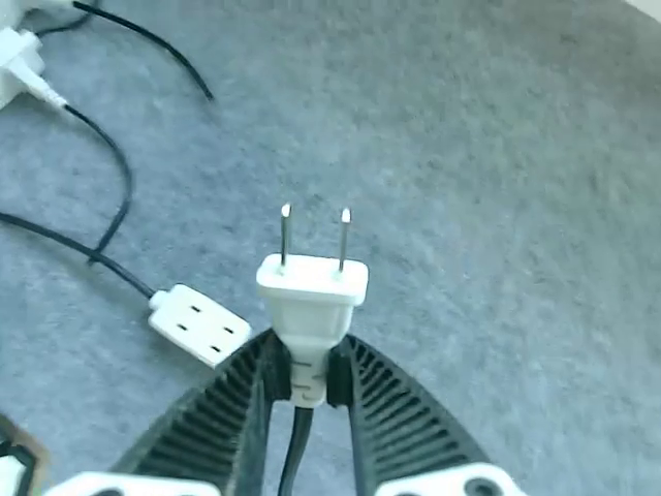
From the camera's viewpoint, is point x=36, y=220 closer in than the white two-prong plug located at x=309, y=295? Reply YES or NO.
NO
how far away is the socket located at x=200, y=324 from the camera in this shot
~0.258 m
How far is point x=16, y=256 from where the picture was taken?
~0.273 m
